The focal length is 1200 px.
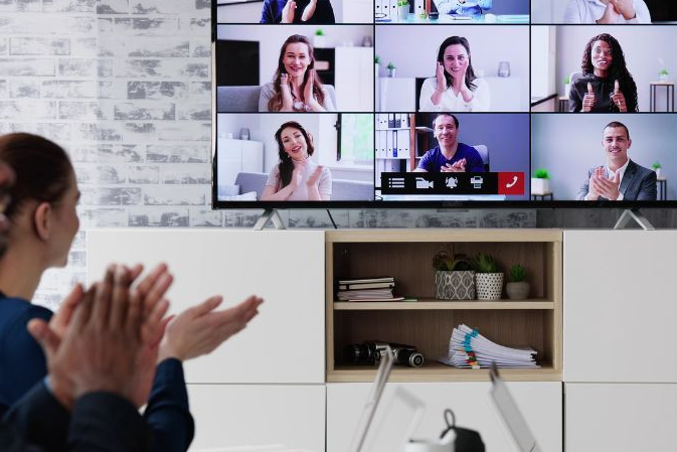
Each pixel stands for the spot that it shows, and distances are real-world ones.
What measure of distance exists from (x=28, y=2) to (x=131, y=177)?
2.46 ft

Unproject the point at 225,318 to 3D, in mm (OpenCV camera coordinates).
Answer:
(-208, 172, 2239)

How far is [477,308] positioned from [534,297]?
262 mm

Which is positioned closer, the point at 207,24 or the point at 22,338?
the point at 22,338

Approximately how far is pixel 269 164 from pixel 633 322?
130cm

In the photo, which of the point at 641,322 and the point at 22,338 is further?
the point at 641,322

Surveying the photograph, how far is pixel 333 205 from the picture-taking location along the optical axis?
13.0 ft

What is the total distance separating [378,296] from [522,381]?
21.9 inches

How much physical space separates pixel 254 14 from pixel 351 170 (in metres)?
0.60

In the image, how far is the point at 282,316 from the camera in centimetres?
387

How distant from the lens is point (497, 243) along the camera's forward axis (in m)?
4.24

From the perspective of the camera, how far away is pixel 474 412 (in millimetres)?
3814

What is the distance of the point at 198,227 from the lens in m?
4.41

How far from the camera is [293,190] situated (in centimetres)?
398

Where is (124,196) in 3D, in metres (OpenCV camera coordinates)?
(-0.78, -0.11, 4.44)

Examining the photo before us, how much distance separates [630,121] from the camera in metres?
3.91

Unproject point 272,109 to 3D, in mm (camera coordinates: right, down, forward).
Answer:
(-217, -384, 3981)

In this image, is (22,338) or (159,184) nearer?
(22,338)

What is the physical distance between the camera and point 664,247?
12.4 feet

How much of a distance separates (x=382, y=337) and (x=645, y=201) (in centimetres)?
104

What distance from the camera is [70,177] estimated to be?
7.74 feet
